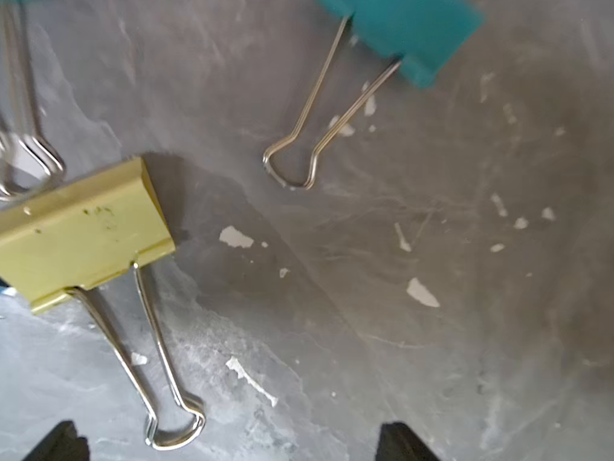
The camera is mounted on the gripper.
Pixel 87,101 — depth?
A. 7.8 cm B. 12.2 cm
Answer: B
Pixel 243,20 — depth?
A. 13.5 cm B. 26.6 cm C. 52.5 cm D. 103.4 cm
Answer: A
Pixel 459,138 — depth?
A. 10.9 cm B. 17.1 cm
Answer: B
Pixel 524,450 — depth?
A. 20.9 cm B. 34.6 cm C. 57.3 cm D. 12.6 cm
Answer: A
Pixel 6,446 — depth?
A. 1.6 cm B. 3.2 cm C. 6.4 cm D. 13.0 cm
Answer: D
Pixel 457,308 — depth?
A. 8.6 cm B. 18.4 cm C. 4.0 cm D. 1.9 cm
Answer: B
